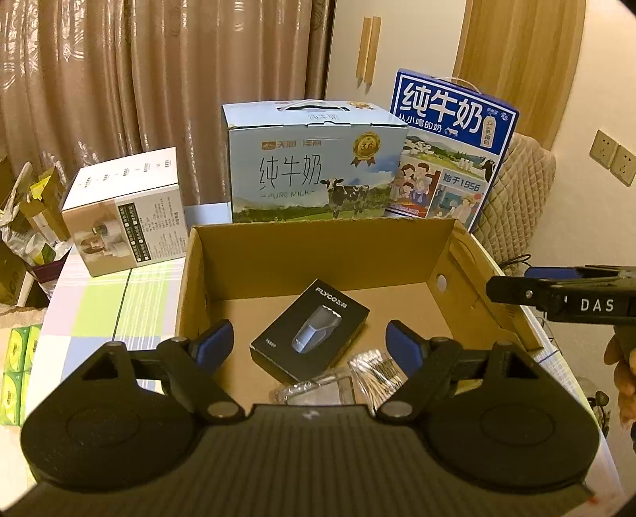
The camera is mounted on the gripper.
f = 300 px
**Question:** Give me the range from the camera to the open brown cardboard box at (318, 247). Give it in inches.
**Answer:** Approx. 14.7 inches.

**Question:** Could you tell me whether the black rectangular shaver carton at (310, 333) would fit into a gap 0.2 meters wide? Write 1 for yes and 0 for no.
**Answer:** 1

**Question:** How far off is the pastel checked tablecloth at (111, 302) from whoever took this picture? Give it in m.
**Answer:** Approx. 0.382 meters.

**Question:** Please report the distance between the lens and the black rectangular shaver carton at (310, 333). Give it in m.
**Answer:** Approx. 0.340 meters.

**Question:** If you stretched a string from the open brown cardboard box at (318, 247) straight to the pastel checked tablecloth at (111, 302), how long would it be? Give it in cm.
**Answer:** Approx. 33.1 centimeters.

